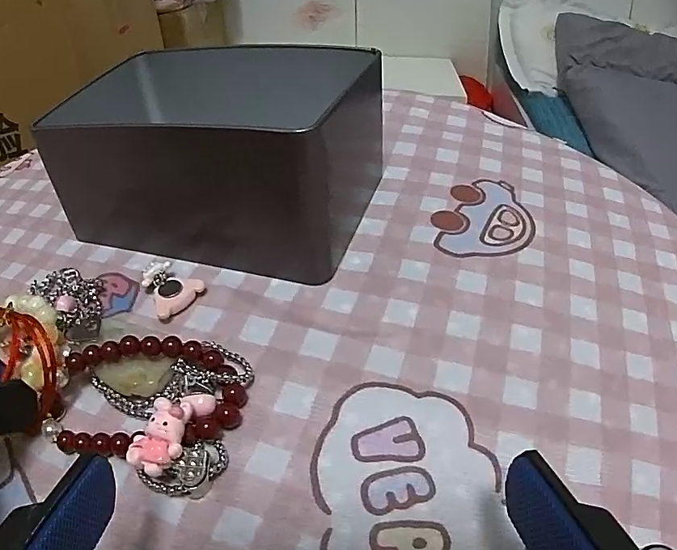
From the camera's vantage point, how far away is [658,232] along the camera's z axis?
223 millimetres

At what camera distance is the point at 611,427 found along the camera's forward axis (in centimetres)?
14.5

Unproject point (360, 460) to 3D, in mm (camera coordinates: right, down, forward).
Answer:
(7, 55, 143)

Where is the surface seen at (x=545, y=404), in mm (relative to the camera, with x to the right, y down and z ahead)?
(70, 42, 154)

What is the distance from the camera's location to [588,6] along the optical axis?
111.1 cm

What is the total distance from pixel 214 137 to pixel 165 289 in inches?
2.62

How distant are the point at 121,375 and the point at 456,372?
116mm

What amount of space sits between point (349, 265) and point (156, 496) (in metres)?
0.118

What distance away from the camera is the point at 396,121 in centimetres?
29.8

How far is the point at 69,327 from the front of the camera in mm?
178

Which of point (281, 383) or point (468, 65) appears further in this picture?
point (468, 65)

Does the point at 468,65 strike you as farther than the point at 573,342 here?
Yes

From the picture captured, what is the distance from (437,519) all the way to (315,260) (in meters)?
0.105

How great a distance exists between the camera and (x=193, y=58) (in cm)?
23.1

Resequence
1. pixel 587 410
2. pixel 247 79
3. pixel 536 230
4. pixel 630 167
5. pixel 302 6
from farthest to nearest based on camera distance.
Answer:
pixel 302 6, pixel 630 167, pixel 536 230, pixel 247 79, pixel 587 410

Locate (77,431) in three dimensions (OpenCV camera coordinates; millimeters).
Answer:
(-91, 54, 152)

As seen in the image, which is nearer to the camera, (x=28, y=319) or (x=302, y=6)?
(x=28, y=319)

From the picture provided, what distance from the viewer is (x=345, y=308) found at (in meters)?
0.190

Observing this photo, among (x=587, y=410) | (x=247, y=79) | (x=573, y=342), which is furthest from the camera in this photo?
(x=247, y=79)

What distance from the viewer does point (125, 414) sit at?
15.7 cm

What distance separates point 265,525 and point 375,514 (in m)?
0.032

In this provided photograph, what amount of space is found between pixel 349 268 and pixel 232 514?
0.359 feet

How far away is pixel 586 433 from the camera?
14.4cm
